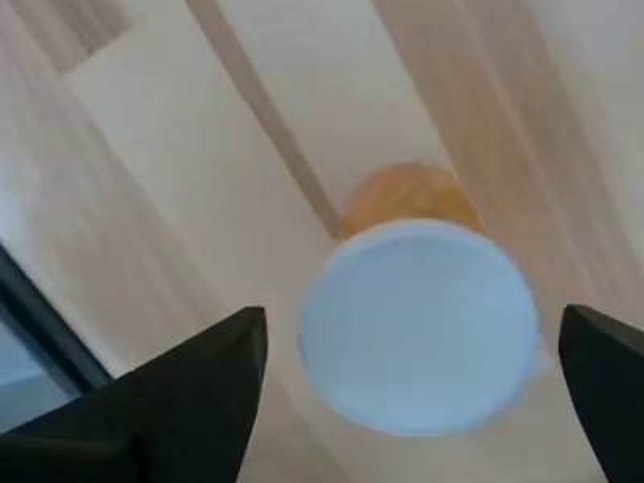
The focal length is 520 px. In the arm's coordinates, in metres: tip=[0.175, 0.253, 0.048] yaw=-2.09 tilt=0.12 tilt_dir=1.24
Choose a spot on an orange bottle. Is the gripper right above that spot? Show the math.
Orange bottle: at (414, 326)
Spot straight below the gripper: (417, 328)
Offset right in the picture ~ 0.000 m
Offset up in the picture ~ 0.007 m
Picture right, in the arm's axes = (cos(yaw), sin(yaw)) = (cos(-2.09), sin(-2.09)) = (-0.496, -0.868)
Picture up, in the arm's axes = (-sin(yaw), cos(yaw)) = (0.868, -0.496)
Move = offset right * picture right + offset up * picture up = 0.000 * (-0.496, -0.868) + 0.007 * (0.868, -0.496) = (0.006, -0.003) m
New position = tip + move = (0.175, 0.253) + (0.006, -0.003) = (0.181, 0.250) m
Distance to move = sqrt(0.006**2 + (-0.003)**2) = 0.007 m
Lined up (within 0.02 m)? 0.007 < 0.02, so yes
